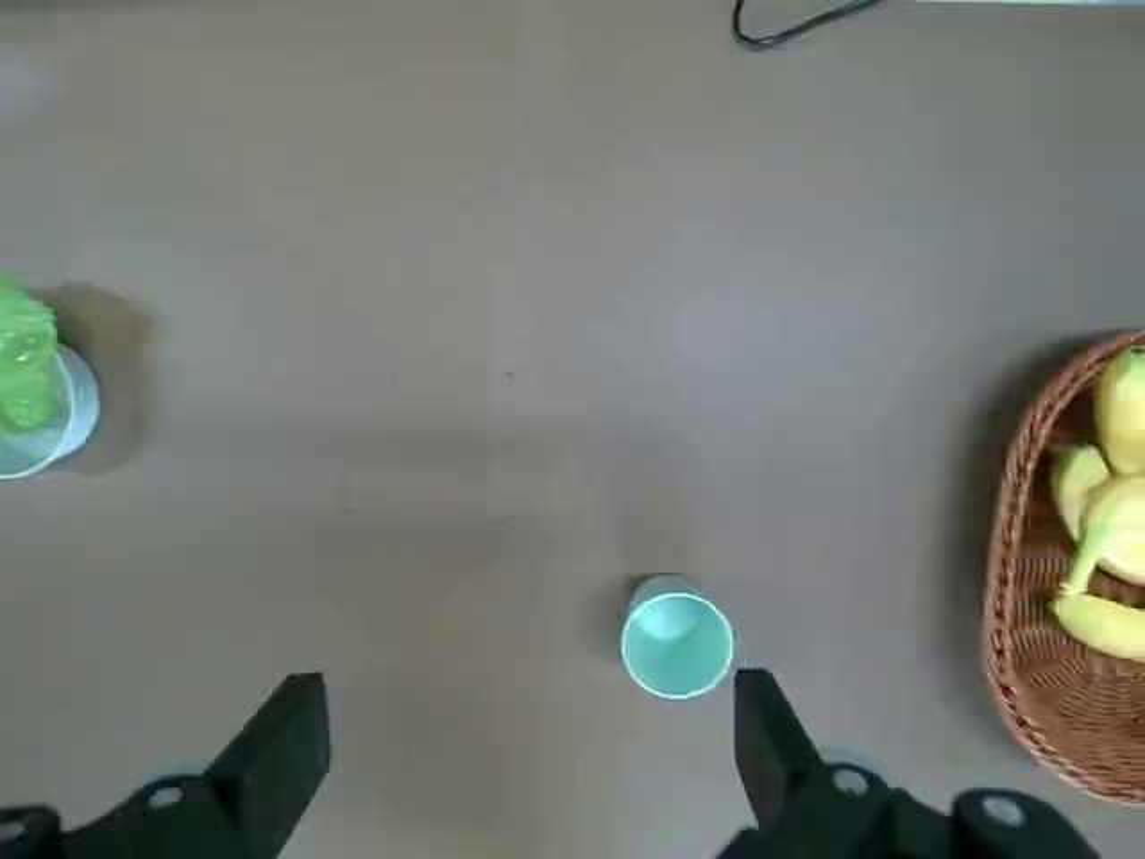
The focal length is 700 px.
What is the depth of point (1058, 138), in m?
0.529
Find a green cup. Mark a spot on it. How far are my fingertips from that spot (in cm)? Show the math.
Where the fingertips would meet: pixel (536, 675), depth ~ 15.6 cm
Green cup: pixel (677, 639), depth ~ 52.0 cm
Ahead = object depth - fingertip depth = 52.0 - 15.6 = 36.4 cm
Right of the fingertips ~ 8.5 cm
Down from the fingertips ~ 10.1 cm
Total distance = sqrt(ahead**2 + right**2 + down**2) = sqrt(36.4**2 + 8.5**2 + 10.1**2) = 38.7 cm
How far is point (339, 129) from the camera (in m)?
0.548
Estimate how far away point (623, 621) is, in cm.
54.4
